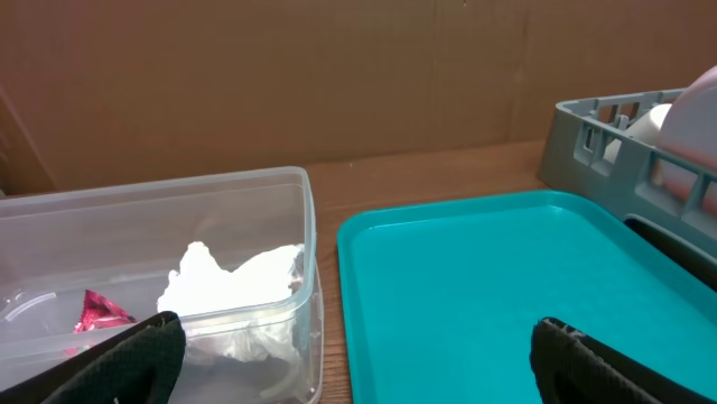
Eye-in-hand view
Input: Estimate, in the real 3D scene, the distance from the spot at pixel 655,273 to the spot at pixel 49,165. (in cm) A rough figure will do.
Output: 83 cm
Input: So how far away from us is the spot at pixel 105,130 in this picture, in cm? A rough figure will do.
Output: 57 cm
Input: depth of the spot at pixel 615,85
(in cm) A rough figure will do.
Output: 62 cm
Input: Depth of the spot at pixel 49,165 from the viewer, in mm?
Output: 587 mm
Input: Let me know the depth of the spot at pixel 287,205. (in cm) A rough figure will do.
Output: 36 cm
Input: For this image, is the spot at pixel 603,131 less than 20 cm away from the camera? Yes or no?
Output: no
